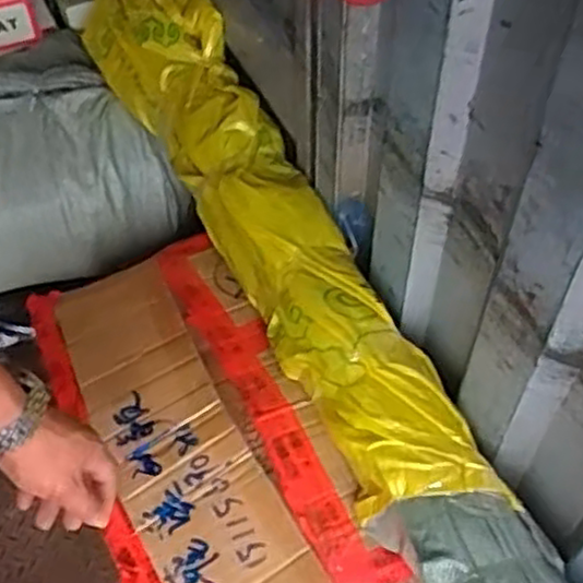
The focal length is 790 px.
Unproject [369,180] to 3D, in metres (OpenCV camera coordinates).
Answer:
(0.085, -0.121, 0.860)

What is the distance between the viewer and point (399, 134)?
71.2 centimetres

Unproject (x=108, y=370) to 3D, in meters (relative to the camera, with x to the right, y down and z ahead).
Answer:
(-0.224, 0.096, 0.973)

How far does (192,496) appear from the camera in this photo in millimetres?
870

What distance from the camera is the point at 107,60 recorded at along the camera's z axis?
119.7 cm

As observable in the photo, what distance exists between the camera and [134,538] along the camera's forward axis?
859 millimetres

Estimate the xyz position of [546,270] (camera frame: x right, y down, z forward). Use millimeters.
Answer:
(185, -16, 575)

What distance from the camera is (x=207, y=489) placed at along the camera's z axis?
0.870 meters

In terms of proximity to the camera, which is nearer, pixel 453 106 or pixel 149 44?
pixel 453 106

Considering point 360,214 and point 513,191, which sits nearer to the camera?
point 513,191

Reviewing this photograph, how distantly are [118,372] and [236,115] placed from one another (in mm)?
356

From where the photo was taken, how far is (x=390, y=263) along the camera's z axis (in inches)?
33.84

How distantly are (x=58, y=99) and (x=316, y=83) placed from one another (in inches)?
21.14

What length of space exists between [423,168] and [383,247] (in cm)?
17.8

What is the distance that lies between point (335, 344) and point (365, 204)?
0.180 metres

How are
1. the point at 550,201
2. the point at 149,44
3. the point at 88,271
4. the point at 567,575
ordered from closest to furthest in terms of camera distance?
the point at 550,201
the point at 567,575
the point at 149,44
the point at 88,271

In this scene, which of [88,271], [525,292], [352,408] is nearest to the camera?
[525,292]

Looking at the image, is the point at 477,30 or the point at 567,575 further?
the point at 567,575

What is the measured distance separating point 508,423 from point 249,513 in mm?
293

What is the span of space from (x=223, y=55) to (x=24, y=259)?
0.446m

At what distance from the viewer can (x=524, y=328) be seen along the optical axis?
0.637m

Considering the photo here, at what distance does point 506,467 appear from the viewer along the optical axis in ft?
2.537

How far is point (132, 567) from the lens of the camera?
0.847 metres
